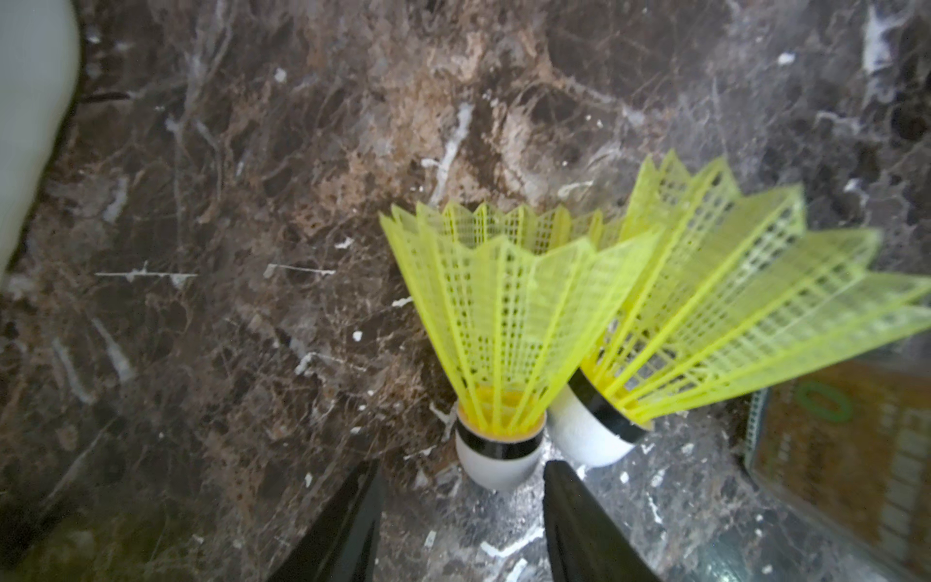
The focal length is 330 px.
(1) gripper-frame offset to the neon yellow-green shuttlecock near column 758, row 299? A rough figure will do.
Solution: 6 centimeters right, 6 centimeters up and 1 centimeter back in the hand's frame.
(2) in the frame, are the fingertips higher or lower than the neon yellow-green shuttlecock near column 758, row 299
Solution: In the frame, the fingertips appear lower than the neon yellow-green shuttlecock near column 758, row 299.
